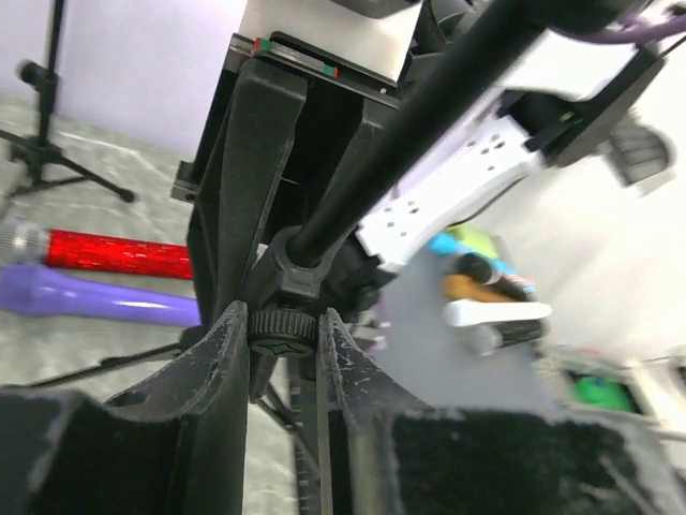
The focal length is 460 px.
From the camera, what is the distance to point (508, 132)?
46.3 cm

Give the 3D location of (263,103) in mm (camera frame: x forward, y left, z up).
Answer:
(145, 25, 49)

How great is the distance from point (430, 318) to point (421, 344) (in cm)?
6.6

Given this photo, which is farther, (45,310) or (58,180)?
(58,180)

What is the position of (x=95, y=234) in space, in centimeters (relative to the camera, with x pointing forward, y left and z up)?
(47.7, 26.6, 2.5)

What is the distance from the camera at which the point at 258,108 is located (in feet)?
0.479

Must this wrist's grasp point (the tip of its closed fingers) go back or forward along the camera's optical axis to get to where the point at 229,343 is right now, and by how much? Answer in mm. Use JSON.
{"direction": "back", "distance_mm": 45}

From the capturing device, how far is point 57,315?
427 mm

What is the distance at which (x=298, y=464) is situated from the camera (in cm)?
48.4

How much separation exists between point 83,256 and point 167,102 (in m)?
0.307

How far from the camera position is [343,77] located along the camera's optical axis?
16.6 centimetres

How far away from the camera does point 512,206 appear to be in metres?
1.273

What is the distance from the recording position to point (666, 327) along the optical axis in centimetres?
187.2

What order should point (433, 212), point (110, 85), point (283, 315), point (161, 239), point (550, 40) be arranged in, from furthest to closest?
point (110, 85)
point (161, 239)
point (433, 212)
point (550, 40)
point (283, 315)

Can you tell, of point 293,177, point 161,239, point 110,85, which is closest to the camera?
point 293,177

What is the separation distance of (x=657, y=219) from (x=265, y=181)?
154.0 cm

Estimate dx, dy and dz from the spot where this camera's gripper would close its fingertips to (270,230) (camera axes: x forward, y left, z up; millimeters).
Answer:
(39, 12, 29)

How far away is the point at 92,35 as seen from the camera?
57.5 cm

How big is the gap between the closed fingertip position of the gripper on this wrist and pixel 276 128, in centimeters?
6.1

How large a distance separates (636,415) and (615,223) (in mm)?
669

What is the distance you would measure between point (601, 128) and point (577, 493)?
47.8 centimetres

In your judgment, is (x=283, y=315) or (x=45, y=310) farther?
(x=45, y=310)

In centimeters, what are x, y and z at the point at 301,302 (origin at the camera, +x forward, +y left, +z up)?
(13.5, 1.2, -1.3)

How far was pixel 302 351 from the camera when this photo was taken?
0.137m

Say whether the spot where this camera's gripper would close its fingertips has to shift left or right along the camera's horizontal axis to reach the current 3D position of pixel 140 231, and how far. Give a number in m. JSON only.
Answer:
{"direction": "left", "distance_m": 0.234}

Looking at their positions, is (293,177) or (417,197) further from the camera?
(417,197)

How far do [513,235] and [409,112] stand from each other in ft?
4.483
